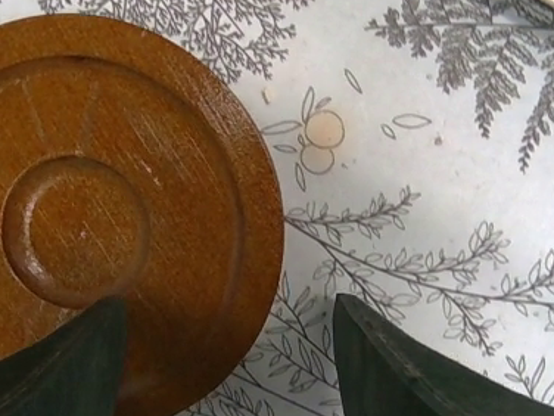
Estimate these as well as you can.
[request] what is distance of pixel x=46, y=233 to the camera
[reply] 15.0 cm.
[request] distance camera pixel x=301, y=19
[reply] 14.9 cm.
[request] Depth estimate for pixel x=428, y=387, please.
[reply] 8.8 cm.
